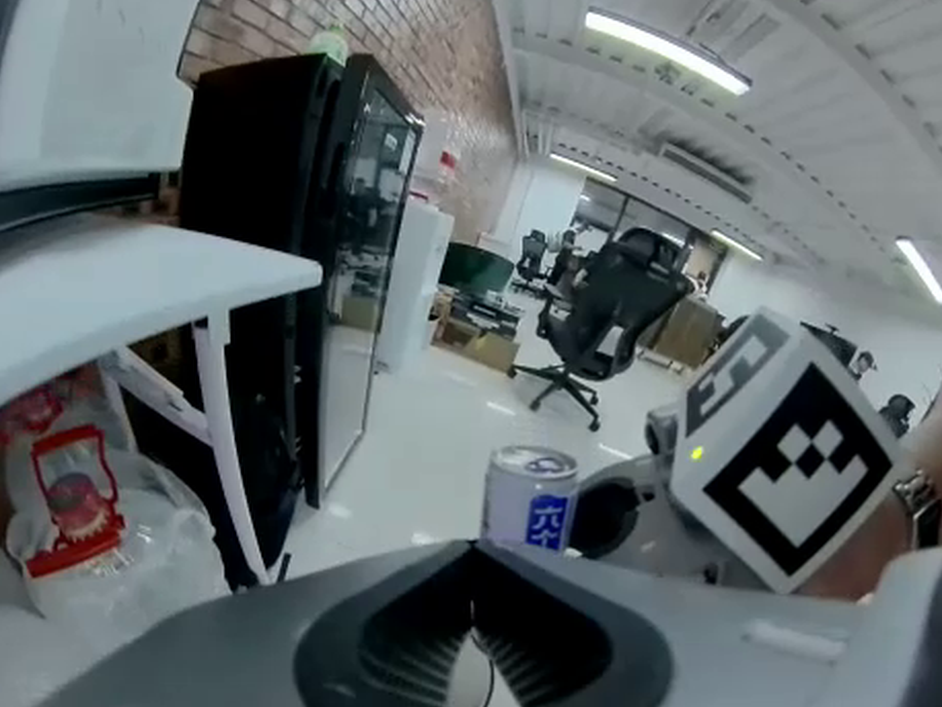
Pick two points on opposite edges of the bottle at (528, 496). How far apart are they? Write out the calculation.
Actual span ≈ 4.5 cm
Edge pixels: (483, 491), (575, 503)
Span in pixels = sqrt((575 - 483)^2 + (503 - 491)^2) = 93 px
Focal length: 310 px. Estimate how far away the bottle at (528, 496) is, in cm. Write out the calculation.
Depth = focal length * actual span / span in pixels = 310 * 4.5 / 93 = 15.0 cm
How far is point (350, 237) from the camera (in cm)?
54.0
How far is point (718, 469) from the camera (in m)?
0.076
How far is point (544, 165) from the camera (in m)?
3.984
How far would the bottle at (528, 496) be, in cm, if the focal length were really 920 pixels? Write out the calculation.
Depth = focal length * actual span / span in pixels = 920 * 4.5 / 93 = 44.5 cm
